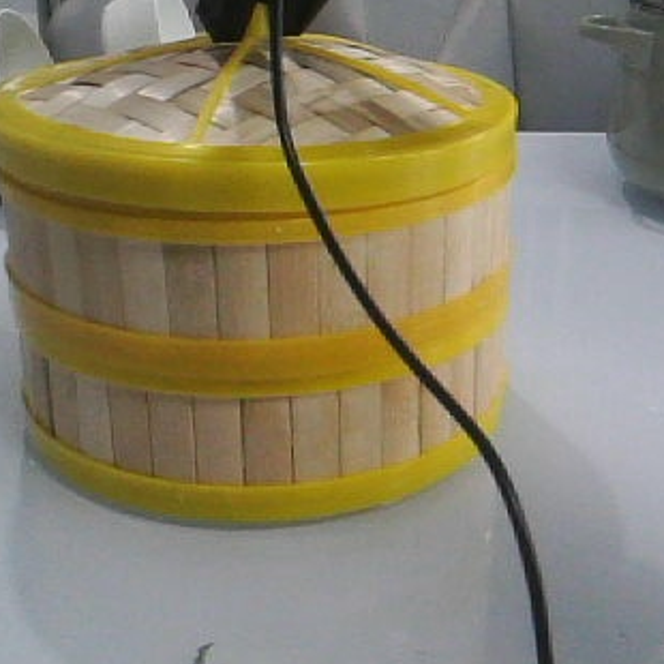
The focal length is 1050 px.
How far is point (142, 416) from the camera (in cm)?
39.2
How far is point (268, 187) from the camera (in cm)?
34.9
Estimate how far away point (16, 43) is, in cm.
80.5
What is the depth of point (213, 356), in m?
0.373
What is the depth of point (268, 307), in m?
0.367
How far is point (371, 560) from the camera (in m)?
0.387
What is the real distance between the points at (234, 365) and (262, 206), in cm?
5.9
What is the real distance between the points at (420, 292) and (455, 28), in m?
0.749
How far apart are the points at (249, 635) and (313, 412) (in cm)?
8.3
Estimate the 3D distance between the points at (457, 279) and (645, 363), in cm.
17.8
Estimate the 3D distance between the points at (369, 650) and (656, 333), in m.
0.292
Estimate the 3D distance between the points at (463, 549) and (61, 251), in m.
0.183
